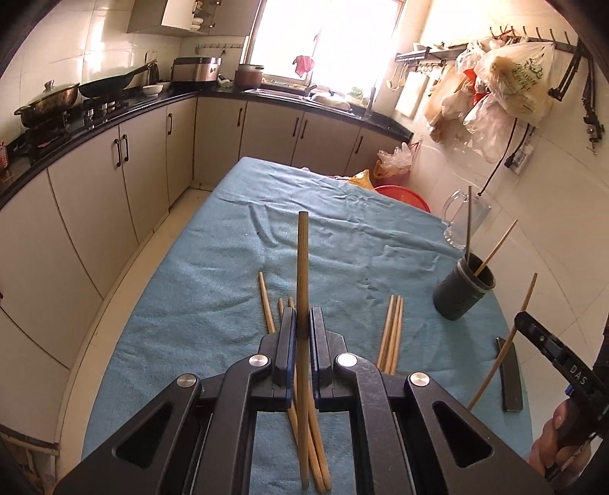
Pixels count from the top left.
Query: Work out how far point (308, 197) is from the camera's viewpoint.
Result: From the viewpoint of this photo, point (308, 197) is 51.1 centimeters away.
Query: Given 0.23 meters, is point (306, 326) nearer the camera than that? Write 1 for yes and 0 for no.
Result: 1
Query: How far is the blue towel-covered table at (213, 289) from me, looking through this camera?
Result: The blue towel-covered table at (213, 289) appears at a camera distance of 28.1 centimeters.
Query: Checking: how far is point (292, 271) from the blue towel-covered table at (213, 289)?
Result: The vector from point (292, 271) to the blue towel-covered table at (213, 289) has a length of 11.6 centimeters.
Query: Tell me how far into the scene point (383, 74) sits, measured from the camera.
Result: Point (383, 74) sits 139.2 centimeters from the camera.
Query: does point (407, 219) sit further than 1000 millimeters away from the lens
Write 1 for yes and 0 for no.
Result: 0
